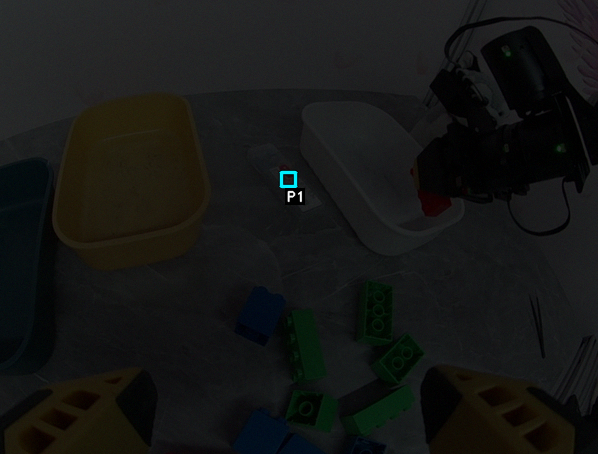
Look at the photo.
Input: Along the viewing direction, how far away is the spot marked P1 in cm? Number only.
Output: 38.4
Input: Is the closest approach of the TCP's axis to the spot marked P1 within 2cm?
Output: no
